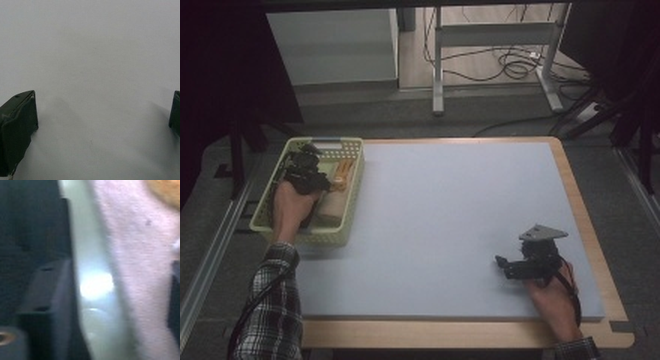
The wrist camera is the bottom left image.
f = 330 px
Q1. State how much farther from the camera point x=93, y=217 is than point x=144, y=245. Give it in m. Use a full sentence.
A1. Point x=93, y=217 is more remote from the camera than point x=144, y=245 by 0.040m.

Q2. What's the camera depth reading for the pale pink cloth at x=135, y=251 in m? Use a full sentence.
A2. The estimated depth of the pale pink cloth at x=135, y=251 from the camera is 0.114m.

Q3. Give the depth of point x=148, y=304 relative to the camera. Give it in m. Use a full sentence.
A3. Along the camera's viewing axis, point x=148, y=304 is 0.107m out.

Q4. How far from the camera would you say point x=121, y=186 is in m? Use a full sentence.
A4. Point x=121, y=186 is at a depth of 0.127m.

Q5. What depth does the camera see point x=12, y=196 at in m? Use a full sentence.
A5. The z-distance from the camera to point x=12, y=196 is 0.137m.

